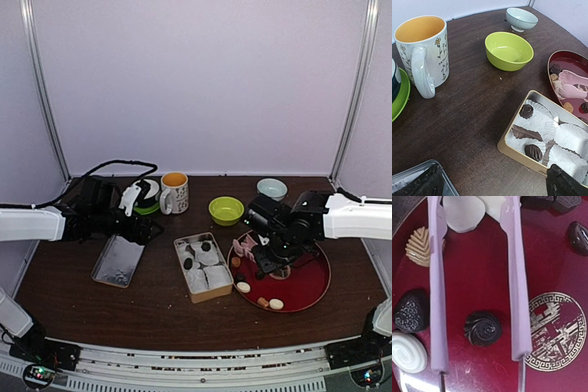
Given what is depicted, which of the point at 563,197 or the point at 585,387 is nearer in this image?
the point at 563,197

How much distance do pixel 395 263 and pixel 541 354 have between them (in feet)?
0.468

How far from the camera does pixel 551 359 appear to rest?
0.198 m

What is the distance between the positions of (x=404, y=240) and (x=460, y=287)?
5.8 cm

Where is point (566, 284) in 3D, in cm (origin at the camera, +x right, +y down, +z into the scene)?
(6.8, -0.9, 20.1)

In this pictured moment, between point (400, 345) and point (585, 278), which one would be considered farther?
point (585, 278)

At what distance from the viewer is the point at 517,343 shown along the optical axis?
8.7cm

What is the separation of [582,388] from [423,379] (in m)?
0.150

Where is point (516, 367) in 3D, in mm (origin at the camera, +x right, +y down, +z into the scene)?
(23, 63, 194)

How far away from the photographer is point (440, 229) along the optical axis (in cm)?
11.7

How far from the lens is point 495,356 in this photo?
0.626 ft

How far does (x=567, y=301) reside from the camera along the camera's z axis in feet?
0.657

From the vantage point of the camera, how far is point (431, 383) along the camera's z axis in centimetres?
18.1

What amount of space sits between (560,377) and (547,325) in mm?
52

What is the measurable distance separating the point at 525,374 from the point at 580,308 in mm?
77

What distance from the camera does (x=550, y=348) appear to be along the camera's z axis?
198 millimetres

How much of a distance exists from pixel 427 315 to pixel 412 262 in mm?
45

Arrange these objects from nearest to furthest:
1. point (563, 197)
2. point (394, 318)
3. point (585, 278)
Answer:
point (394, 318) < point (563, 197) < point (585, 278)

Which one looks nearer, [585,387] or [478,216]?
[478,216]

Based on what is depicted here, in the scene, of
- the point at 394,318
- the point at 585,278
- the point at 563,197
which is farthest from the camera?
the point at 585,278

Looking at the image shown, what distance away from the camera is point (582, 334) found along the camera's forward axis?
0.667ft

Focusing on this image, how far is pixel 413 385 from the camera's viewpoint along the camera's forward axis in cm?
17.9

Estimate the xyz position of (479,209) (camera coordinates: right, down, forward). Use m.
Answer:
(-0.007, -0.062, 0.165)
